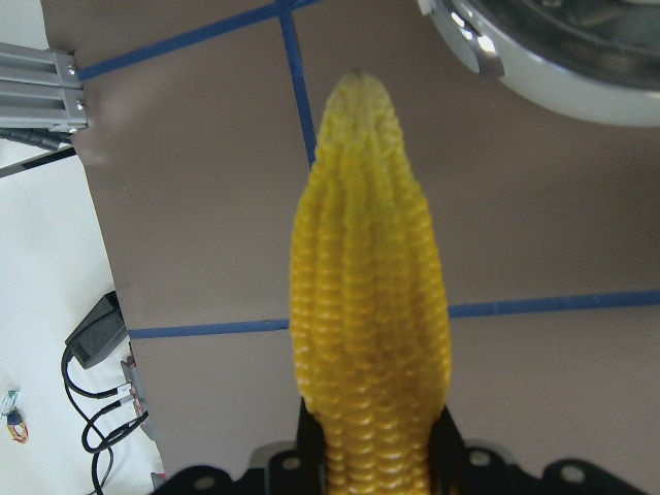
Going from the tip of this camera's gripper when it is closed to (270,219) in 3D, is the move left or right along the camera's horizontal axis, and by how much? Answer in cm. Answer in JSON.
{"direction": "left", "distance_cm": 6.4}

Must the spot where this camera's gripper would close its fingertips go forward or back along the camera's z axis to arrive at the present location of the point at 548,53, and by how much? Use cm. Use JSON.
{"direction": "forward", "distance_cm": 2.4}

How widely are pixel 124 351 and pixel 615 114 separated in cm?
56.0

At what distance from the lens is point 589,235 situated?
0.31 meters

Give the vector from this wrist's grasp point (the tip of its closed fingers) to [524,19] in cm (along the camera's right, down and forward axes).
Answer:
(6.3, -14.8, 2.7)

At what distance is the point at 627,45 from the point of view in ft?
0.58

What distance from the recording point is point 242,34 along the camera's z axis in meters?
0.37

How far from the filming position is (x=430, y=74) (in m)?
0.33

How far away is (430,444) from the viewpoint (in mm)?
129

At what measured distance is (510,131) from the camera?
31.4 centimetres

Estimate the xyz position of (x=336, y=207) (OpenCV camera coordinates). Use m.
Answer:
(0.001, -0.009, 0.116)

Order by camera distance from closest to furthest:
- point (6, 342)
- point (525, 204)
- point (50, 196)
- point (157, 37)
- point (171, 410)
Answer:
point (525, 204)
point (157, 37)
point (171, 410)
point (50, 196)
point (6, 342)

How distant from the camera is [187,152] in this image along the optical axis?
40.9 centimetres

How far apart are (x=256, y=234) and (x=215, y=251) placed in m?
0.05

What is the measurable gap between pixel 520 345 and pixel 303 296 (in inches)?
10.49

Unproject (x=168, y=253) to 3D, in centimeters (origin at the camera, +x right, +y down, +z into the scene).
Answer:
(-15.3, 0.6, 43.9)

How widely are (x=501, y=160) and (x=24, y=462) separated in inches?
31.67

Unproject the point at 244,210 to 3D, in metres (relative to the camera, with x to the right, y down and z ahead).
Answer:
(-0.075, -0.030, 0.400)

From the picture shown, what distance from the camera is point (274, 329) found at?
1.357ft

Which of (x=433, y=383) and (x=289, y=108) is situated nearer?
(x=433, y=383)

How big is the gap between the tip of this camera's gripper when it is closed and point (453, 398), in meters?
0.23

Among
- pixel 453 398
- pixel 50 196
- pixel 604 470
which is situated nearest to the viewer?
pixel 604 470

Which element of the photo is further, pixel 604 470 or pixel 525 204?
pixel 525 204

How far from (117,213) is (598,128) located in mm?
404

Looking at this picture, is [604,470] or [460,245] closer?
[604,470]

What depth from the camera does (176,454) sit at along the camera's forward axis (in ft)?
1.61

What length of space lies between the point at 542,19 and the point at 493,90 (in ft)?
0.43
